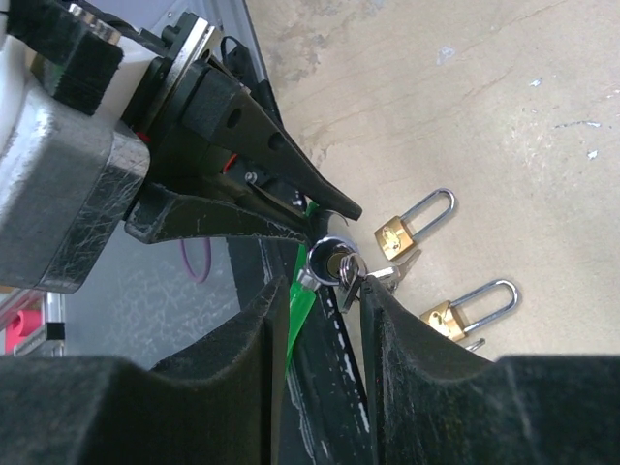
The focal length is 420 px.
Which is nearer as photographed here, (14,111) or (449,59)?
(14,111)

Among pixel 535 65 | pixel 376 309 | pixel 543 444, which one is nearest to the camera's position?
pixel 543 444

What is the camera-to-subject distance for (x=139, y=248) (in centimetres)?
59.8

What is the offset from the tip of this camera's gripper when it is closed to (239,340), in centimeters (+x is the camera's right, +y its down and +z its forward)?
(-2.0, 0.5, -6.2)

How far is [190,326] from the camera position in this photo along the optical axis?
1.633 ft

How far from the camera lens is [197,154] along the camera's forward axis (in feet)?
0.54

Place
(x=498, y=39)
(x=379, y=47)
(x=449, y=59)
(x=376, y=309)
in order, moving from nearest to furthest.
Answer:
1. (x=376, y=309)
2. (x=498, y=39)
3. (x=449, y=59)
4. (x=379, y=47)

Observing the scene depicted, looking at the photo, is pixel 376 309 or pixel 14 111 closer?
pixel 14 111

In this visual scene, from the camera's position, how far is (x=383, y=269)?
36.1cm

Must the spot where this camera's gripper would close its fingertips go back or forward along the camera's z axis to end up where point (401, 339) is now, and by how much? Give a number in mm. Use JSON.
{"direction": "back", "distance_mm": 63}

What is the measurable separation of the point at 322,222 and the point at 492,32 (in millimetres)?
254

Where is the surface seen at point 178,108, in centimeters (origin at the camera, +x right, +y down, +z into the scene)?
(-4.2, -4.0, 13.9)

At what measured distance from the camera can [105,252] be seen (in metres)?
0.66

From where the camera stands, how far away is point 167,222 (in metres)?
0.15

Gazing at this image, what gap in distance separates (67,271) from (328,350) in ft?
1.00

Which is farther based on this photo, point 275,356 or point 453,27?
point 453,27

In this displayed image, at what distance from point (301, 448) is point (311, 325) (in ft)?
0.36

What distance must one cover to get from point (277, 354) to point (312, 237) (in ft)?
0.34

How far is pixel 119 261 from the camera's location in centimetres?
62.4

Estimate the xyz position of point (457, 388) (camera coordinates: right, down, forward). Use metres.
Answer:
(0.015, 0.016, 0.043)

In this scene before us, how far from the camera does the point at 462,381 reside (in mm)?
42

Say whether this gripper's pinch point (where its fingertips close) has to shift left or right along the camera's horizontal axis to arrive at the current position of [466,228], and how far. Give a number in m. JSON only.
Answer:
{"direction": "right", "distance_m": 0.117}

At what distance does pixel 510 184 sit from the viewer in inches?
12.11

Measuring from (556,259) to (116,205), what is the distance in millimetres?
281

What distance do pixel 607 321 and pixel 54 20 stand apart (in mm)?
308

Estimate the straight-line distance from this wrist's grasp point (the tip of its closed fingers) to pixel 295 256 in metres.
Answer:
0.27

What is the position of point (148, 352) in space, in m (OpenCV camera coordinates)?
(-0.205, 0.153, 0.541)
